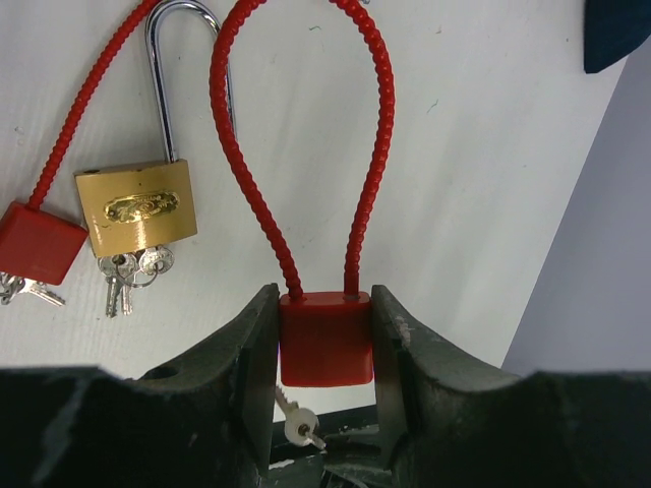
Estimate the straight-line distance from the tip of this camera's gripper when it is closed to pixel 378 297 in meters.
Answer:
0.027

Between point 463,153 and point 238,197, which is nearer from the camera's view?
point 238,197

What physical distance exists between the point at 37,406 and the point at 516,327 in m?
0.673

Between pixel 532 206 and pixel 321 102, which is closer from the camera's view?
pixel 321 102

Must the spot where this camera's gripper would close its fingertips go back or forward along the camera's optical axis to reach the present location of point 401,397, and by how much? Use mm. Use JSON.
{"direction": "back", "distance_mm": 69}

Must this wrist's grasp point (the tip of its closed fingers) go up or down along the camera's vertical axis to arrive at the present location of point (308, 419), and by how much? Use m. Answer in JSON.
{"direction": "down", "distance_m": 0.057}

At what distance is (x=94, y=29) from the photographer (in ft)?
0.617

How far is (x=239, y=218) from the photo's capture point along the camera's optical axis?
0.267 meters

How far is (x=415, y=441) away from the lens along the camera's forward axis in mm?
70

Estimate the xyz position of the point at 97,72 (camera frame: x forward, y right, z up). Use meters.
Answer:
(0.190, -0.114, 0.083)

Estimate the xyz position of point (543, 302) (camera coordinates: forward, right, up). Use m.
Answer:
(0.647, 0.347, -0.097)

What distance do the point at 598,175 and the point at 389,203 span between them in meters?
0.456

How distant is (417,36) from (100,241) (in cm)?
27.1

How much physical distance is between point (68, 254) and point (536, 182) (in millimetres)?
510

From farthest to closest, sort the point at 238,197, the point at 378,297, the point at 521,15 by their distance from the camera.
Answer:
the point at 521,15, the point at 238,197, the point at 378,297

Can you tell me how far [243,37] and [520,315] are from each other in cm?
56.3

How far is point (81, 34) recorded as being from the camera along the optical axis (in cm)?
18.6

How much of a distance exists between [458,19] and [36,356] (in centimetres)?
38.8

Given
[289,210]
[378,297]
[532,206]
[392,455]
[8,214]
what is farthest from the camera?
[532,206]

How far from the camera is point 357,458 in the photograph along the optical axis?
154mm

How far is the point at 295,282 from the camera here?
13.9cm

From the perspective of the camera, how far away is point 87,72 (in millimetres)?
192

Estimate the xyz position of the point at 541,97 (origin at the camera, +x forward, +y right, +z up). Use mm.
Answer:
(452, 241, 168)

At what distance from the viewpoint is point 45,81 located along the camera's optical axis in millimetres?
183

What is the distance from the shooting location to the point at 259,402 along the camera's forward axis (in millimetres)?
97

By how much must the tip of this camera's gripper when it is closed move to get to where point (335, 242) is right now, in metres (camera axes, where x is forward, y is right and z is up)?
(0.178, 0.005, 0.020)
